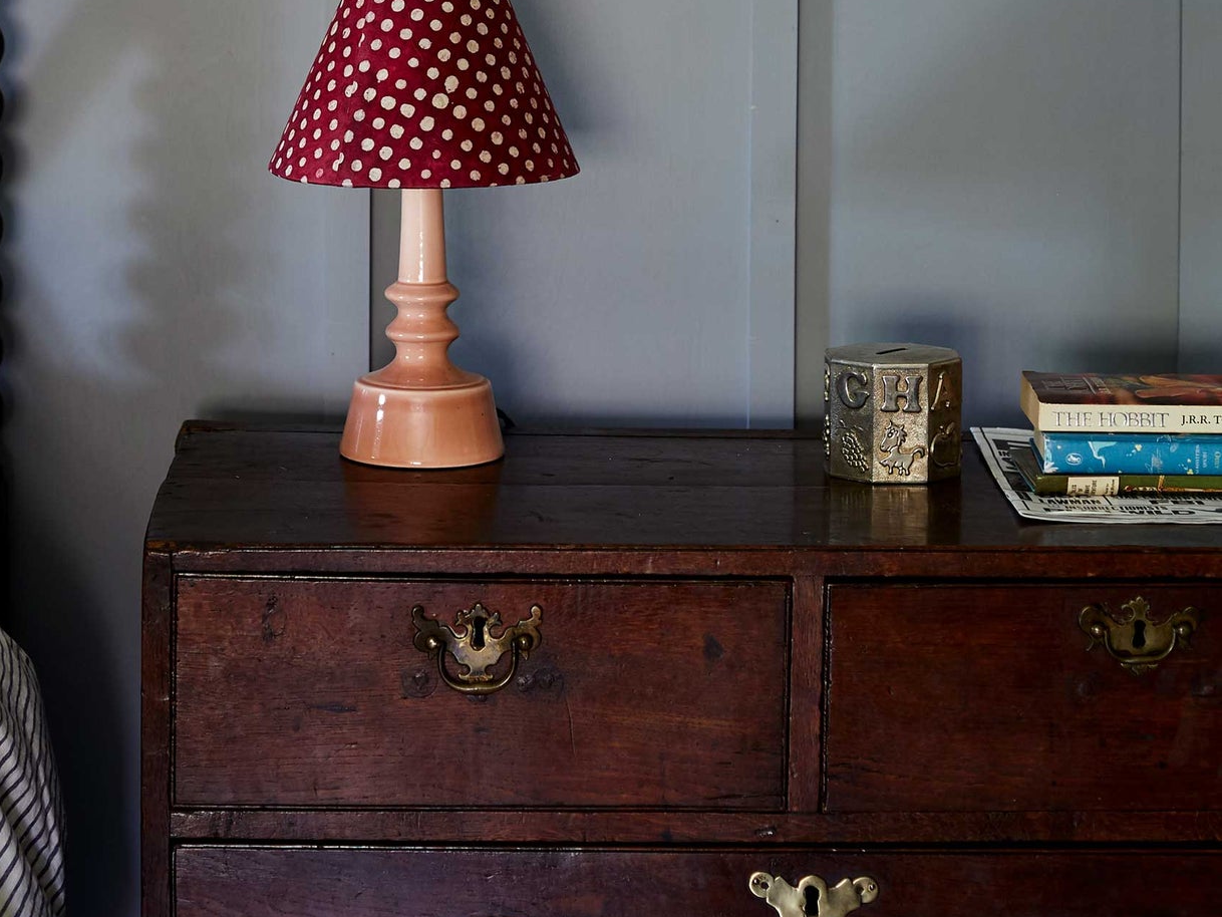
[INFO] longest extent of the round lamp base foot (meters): 0.1
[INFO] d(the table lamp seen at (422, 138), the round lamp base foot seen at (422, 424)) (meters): 0.2
